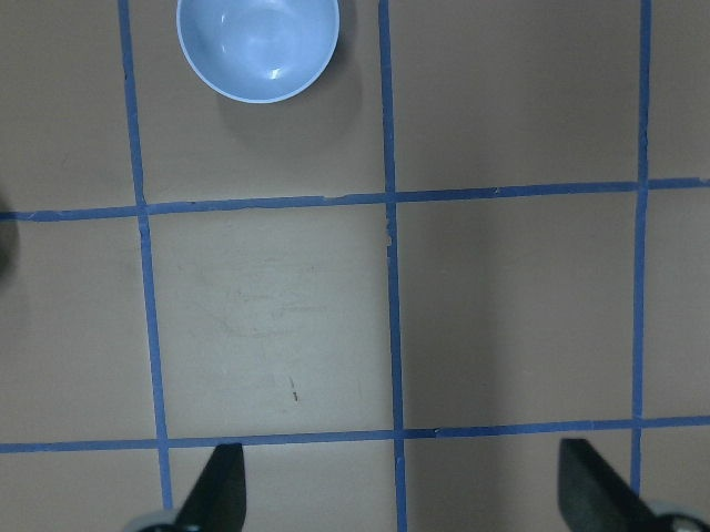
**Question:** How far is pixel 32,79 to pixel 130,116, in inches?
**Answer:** Approx. 3.9 inches

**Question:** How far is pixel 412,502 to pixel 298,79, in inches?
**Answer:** Approx. 17.2 inches

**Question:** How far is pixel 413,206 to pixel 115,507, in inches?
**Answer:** Approx. 17.3 inches

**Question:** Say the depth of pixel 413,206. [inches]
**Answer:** Approx. 19.6 inches

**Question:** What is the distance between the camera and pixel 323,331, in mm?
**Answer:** Approx. 514 millimetres

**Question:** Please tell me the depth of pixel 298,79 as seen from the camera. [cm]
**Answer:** Approx. 47.0 centimetres

